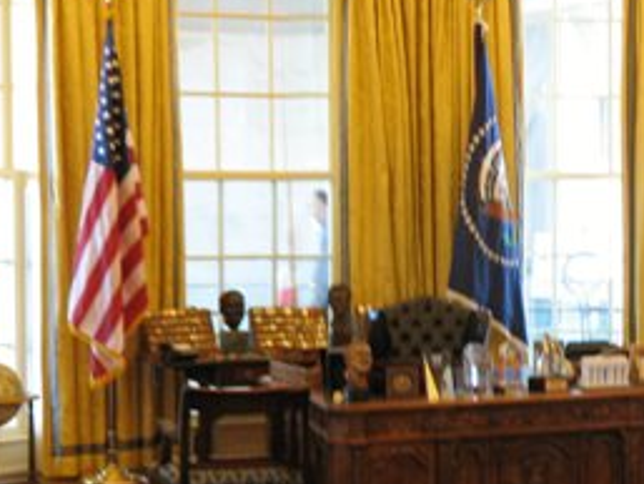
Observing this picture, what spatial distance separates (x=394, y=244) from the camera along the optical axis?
10.3m

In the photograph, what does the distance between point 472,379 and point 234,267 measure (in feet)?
10.6

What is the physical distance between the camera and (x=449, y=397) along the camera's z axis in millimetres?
7184

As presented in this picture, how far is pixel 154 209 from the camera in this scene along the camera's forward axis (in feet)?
32.5

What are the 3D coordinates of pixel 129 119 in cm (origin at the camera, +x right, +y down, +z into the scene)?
(-93, -60, 965)

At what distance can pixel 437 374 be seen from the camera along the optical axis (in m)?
7.40

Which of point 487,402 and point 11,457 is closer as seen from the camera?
point 487,402

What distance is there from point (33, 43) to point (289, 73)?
1.40m

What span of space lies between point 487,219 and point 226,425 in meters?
1.69

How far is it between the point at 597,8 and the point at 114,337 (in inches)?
131

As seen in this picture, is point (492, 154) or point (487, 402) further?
point (492, 154)

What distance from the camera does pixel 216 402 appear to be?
7.20 meters

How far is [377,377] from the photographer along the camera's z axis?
7.29 m

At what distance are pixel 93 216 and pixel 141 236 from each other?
0.82 ft

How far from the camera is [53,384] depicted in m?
9.73

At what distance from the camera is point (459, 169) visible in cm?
1040

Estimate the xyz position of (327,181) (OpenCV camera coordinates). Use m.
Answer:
(0.03, -0.32, 10.48)

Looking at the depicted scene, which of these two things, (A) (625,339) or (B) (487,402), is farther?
(A) (625,339)

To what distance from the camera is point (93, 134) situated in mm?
9528

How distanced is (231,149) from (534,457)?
3605 mm

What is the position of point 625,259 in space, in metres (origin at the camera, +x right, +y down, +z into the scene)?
(1.67, 0.10, 10.63)
